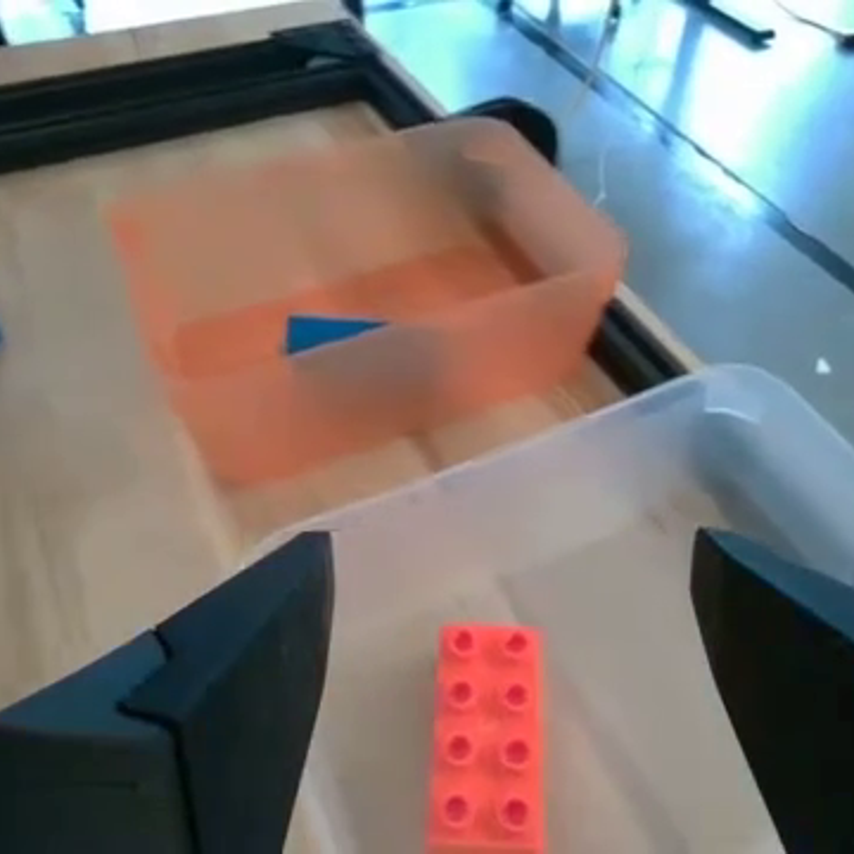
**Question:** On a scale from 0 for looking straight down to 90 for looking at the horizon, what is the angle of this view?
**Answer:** ~41 degrees

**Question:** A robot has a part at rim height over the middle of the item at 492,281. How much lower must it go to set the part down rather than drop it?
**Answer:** ~6.0 cm

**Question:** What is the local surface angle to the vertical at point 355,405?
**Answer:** ~3 degrees

